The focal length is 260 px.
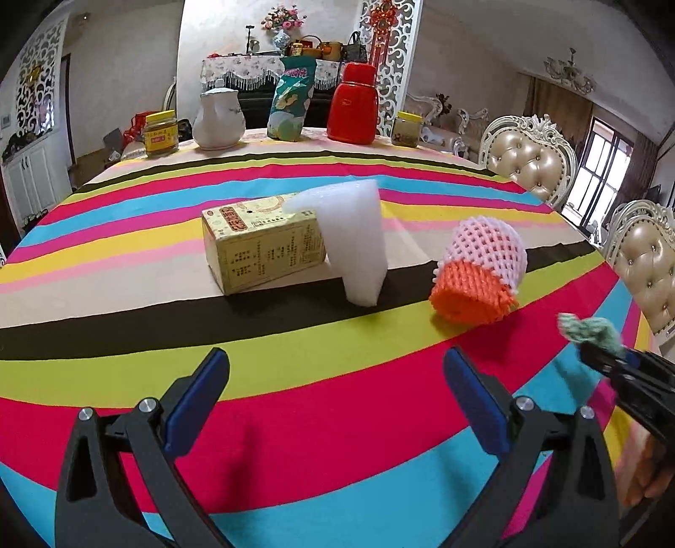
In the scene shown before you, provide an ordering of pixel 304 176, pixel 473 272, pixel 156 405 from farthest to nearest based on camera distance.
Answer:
pixel 304 176, pixel 473 272, pixel 156 405

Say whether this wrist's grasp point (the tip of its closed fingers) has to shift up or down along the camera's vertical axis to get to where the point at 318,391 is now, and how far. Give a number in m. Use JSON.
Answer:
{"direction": "down", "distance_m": 0.034}

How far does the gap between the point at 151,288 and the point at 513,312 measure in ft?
1.12

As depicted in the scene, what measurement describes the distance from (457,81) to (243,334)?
434.6 cm

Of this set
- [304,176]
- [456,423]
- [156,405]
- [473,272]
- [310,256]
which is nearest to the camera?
[156,405]

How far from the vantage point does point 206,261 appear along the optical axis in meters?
0.22

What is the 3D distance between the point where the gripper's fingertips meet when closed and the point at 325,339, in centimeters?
4.7

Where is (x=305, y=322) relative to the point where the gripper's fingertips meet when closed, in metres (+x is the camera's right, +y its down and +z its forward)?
(-0.022, -0.003, 0.054)

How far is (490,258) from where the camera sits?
0.564 feet

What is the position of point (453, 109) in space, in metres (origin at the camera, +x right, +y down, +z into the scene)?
(1.739, -2.515, 3.001)

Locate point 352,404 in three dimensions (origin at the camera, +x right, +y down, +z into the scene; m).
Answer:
(0.009, 0.075, 0.142)

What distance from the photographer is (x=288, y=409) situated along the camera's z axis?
0.440 feet

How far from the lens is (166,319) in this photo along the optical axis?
164 mm

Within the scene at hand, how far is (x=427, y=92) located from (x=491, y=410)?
384.5 centimetres

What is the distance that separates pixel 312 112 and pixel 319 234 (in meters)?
2.27

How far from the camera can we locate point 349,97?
21.92 inches

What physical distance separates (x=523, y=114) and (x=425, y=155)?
18.025 feet

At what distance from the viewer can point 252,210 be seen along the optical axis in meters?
0.19

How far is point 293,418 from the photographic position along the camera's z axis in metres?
0.13

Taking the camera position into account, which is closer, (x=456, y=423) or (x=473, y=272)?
(x=456, y=423)

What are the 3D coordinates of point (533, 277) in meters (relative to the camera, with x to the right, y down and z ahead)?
(0.263, 0.000, 0.276)

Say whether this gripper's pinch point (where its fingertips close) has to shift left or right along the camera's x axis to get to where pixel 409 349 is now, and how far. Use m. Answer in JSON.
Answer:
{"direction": "right", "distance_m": 0.053}

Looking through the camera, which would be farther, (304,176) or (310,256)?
(304,176)

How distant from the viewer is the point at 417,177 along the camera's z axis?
1.581ft

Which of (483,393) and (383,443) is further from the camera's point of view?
(383,443)

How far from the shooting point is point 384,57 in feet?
5.70

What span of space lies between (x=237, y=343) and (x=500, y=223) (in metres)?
0.23
